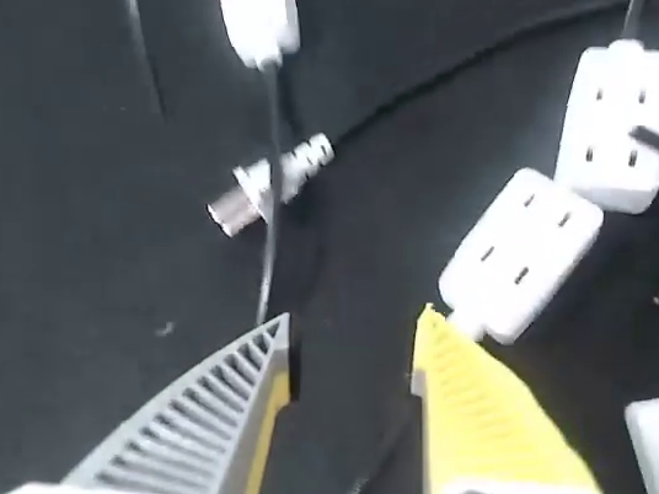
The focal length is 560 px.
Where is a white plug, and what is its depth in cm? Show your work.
Pixel: (625, 82)
Endpoints: (603, 208), (631, 40)
Apparent size = sqrt((631 - 603)^2 + (208 - 40)^2) = 170 px
Real size: about 5.4 cm
Distance = focal length * real size / apparent size = 560 * 5.4 / 170 = 17.8 cm
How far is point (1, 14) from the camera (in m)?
0.302
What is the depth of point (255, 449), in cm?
10.1
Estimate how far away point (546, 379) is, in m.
0.171
